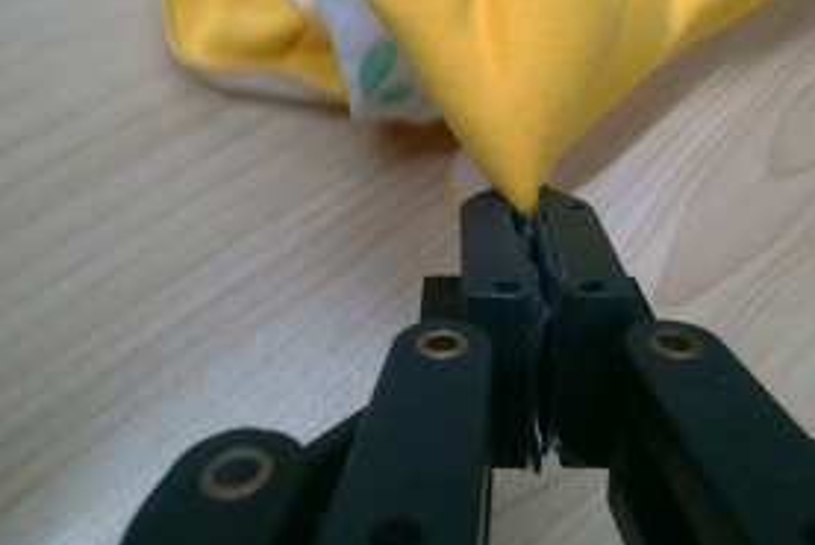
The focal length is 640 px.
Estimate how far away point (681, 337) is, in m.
0.073
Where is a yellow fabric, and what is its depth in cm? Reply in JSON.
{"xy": [242, 30], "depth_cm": 16.5}
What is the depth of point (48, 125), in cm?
15.6
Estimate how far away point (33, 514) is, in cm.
11.6
